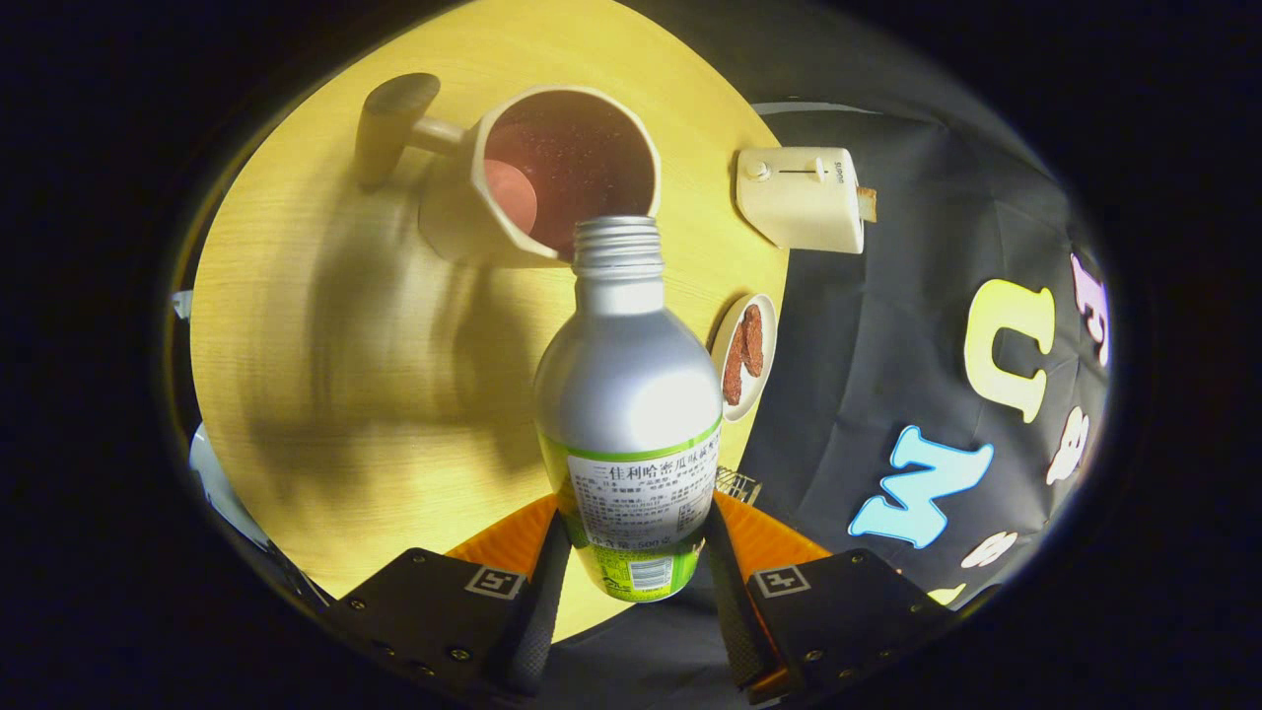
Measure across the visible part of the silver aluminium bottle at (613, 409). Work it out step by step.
Actual span: about 5.6 cm
Edges: (536, 415), (723, 402)
Span in the image = sqrt((723 - 536)^2 + (415 - 402)^2) = 187 px
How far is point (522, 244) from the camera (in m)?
0.088
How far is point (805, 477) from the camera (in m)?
0.628
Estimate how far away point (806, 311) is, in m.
0.632
